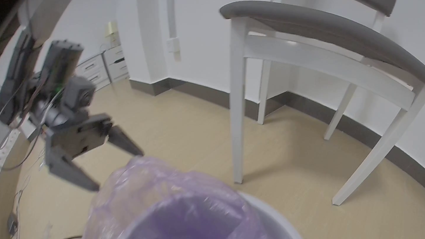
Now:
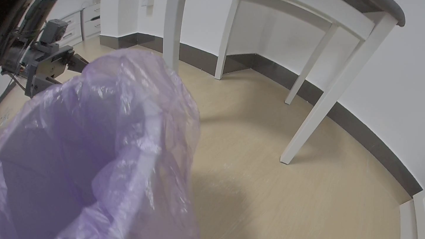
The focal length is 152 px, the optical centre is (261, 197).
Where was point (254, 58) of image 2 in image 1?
[287, 95]
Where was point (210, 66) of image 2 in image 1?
[252, 112]
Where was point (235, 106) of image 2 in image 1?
[284, 153]
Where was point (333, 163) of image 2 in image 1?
[375, 194]
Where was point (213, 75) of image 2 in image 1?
[255, 120]
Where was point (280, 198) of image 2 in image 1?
[337, 238]
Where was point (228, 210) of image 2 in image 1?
out of view
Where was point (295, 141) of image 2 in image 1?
[346, 189]
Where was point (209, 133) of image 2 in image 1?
[270, 185]
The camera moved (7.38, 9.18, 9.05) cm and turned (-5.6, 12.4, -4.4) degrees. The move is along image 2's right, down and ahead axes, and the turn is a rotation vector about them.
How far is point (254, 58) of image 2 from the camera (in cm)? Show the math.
In image 1: (287, 95)
Lens distortion: too large to triangulate
Depth ≈ 64.2 cm
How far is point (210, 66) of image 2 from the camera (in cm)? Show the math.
In image 1: (252, 112)
Lens distortion: too large to triangulate
Depth ≈ 51.9 cm
